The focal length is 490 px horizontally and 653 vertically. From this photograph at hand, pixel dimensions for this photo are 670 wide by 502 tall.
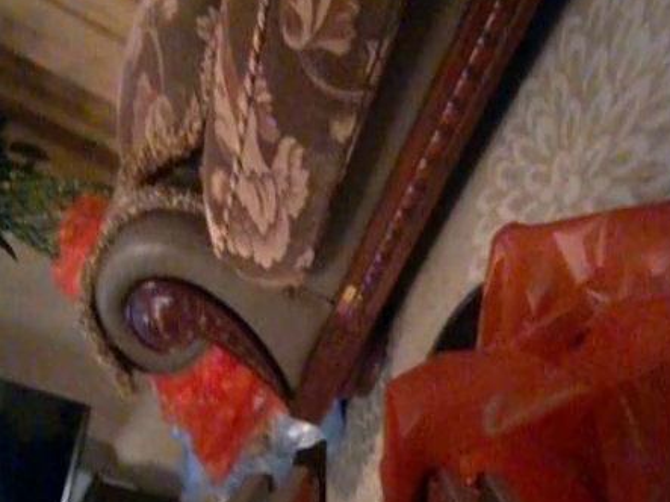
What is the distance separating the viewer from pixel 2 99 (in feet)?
7.600

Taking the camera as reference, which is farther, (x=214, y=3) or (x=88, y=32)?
(x=88, y=32)

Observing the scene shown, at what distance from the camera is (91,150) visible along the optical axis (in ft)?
8.100

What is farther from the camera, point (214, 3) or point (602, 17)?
point (214, 3)

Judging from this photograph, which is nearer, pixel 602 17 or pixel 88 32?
pixel 602 17

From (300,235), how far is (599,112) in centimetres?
43.4

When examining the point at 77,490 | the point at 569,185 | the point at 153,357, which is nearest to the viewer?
the point at 569,185

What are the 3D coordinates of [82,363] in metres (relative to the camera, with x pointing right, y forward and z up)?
(-1.173, 2.238, -0.393)

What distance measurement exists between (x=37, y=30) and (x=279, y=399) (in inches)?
73.53

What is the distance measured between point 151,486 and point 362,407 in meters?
1.595

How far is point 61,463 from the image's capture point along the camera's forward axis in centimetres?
202.0

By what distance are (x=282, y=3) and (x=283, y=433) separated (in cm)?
79.5

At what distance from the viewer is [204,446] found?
1.257 meters

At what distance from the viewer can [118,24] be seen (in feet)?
7.274

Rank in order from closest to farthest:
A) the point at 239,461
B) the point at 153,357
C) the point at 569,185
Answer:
the point at 569,185, the point at 153,357, the point at 239,461

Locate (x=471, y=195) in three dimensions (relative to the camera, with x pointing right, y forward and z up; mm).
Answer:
(244, 891, 73)

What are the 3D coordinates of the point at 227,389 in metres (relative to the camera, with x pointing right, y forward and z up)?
(-0.262, 1.178, -0.254)

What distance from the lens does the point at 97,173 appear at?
2.514 m

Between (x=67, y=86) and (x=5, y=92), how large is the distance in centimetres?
28.5

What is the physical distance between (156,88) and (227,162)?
20.0 cm

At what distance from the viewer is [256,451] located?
1241 mm

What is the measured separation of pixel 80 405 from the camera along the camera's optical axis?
7.029 feet

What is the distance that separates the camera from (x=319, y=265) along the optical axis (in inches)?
35.98
